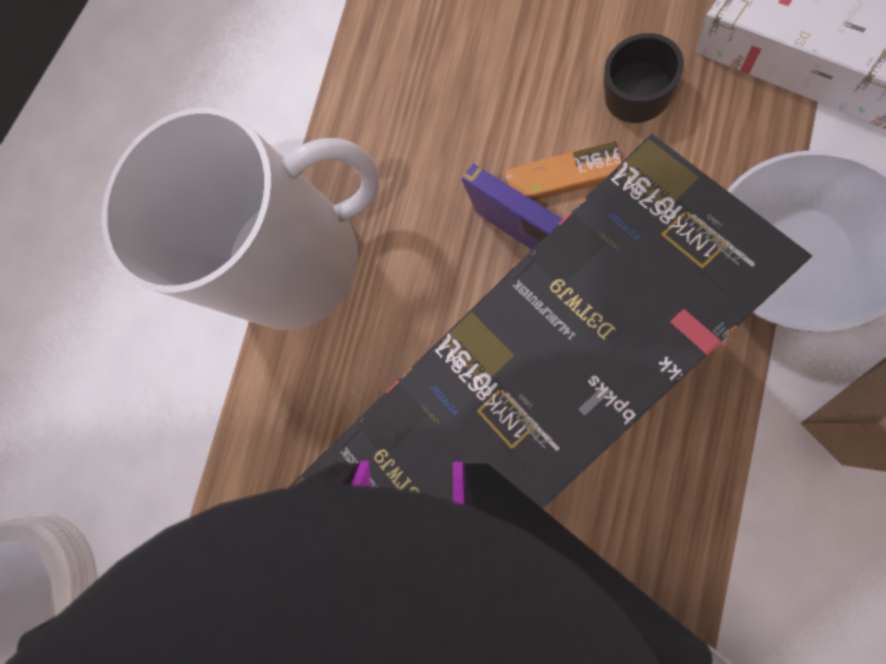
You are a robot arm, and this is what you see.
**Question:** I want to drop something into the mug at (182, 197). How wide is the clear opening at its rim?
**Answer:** ~8 cm

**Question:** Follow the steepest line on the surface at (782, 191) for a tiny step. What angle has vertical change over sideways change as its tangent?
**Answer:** ~54 deg

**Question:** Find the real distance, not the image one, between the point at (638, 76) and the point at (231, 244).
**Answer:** ~26 cm

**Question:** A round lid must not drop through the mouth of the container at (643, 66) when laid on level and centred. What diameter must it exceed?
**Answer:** ~3 cm

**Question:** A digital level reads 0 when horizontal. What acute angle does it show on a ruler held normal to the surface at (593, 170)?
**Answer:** ~89 deg

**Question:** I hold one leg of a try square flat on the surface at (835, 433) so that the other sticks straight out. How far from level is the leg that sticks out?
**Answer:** ~0 deg

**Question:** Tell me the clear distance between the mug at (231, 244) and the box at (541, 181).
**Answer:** ~7 cm

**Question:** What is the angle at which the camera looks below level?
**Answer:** ~73 deg

